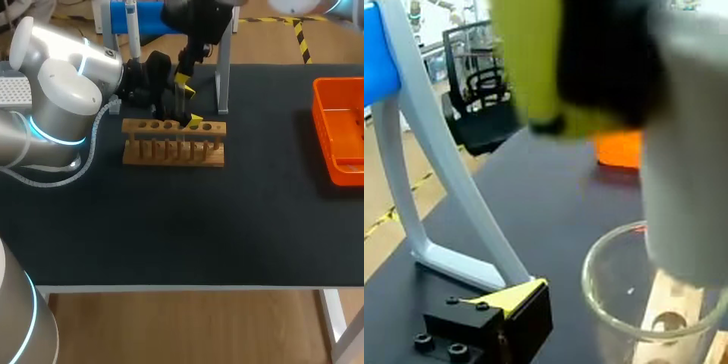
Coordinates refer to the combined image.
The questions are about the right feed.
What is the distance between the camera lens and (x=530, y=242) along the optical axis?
0.354 metres

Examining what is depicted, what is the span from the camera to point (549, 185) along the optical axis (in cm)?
44.2

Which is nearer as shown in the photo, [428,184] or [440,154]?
[440,154]

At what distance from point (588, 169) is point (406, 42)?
0.321 metres

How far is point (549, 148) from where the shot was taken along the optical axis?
0.531m

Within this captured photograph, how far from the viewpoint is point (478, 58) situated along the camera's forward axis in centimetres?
165.5

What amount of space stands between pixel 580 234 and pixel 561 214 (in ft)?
0.151

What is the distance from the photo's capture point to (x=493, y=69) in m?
1.711

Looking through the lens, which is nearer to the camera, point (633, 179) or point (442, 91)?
point (633, 179)

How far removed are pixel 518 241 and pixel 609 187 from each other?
0.142 metres

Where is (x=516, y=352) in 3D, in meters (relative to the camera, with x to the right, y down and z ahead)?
(-0.013, 0.051, 0.088)

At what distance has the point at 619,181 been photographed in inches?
16.48

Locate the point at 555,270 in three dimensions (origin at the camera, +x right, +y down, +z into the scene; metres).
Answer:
(0.006, 0.089, 0.314)

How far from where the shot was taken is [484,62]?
169.2 cm

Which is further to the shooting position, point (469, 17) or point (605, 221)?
point (469, 17)

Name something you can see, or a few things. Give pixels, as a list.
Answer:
- stopper [719, 187]

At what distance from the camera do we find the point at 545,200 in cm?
41.5

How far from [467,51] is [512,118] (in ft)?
1.521
